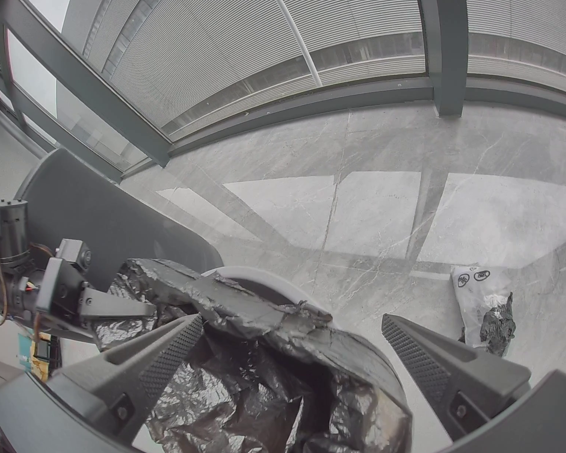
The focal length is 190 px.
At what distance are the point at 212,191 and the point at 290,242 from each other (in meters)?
0.410

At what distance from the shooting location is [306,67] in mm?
514

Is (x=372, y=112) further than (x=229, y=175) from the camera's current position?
No

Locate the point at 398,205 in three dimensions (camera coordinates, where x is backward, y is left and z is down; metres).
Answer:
(-0.343, -0.230, -0.040)

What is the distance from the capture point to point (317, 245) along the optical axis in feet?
1.293

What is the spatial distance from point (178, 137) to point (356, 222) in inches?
47.63

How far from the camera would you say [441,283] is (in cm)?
25.3

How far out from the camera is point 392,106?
450mm

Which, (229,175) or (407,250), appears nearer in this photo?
(407,250)

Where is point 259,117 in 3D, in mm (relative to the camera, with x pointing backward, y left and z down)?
(-683, 93, -429)

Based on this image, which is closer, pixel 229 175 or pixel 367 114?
pixel 367 114

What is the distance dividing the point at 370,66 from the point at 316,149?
32.9 centimetres

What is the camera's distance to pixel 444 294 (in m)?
0.244

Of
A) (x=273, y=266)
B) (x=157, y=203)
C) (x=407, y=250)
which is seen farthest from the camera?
(x=157, y=203)

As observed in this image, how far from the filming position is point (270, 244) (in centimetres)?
45.3

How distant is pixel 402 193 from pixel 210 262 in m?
0.461

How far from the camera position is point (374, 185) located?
1.266ft

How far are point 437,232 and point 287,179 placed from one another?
0.382 meters

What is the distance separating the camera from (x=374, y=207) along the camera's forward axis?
367 millimetres

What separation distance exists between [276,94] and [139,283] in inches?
29.82

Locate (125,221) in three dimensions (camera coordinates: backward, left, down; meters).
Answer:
(-0.270, 0.269, -0.007)

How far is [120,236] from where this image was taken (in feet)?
0.815

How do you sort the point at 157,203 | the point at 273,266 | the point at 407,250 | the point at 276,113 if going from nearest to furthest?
the point at 407,250 < the point at 273,266 < the point at 276,113 < the point at 157,203
